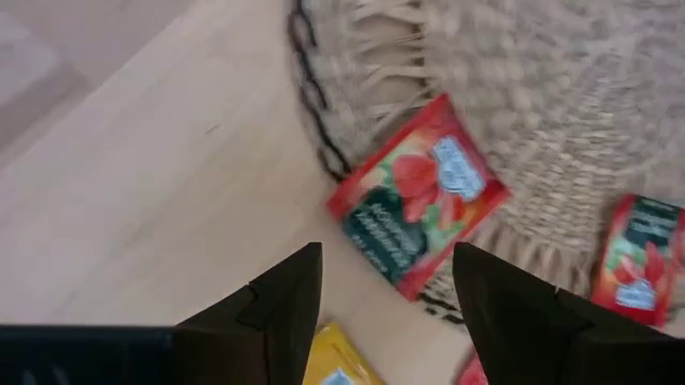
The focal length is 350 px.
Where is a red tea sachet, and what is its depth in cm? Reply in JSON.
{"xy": [419, 205], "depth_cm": 15.6}
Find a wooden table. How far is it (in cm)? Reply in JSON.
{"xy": [139, 194], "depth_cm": 12.9}
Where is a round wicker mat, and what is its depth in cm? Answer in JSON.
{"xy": [556, 96], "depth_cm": 18.4}
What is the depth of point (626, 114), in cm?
20.2
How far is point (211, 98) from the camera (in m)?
0.134
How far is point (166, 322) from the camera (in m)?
0.135
